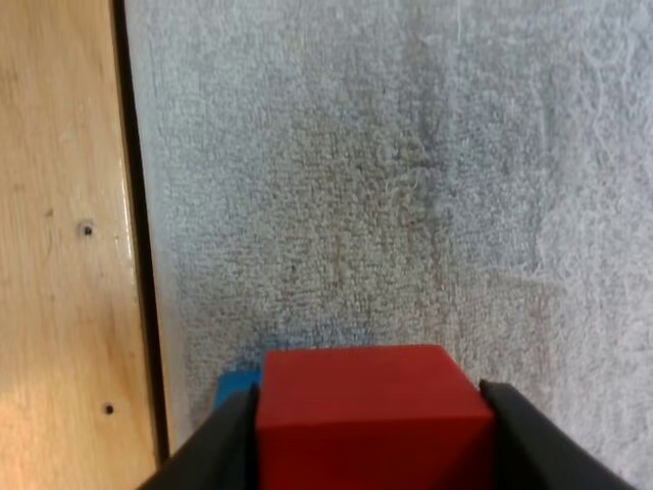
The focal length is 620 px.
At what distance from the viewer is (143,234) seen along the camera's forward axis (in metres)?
0.223

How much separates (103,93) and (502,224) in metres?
0.151

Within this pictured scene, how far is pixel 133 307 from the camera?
0.222m

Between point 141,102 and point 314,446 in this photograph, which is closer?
point 314,446

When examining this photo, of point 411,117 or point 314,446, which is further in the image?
point 411,117

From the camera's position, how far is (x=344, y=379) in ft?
0.341

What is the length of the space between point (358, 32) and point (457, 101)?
4.4 centimetres

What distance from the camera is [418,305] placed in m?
0.238

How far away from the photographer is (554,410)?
24.9cm

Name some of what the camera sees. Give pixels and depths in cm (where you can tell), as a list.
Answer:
- red cube [373, 409]: 9.3 cm
- blue cube [237, 388]

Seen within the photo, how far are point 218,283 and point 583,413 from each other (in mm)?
153

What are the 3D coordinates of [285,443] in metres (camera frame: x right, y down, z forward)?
(-0.007, 0.027, 0.090)

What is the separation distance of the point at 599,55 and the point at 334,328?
0.465 feet

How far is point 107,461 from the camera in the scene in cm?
22.5

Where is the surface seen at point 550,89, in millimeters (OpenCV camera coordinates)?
(80, -61, 232)

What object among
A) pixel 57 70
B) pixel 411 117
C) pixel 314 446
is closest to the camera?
pixel 314 446

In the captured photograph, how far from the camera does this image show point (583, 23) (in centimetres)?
23.0

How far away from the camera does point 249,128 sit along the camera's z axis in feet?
0.730
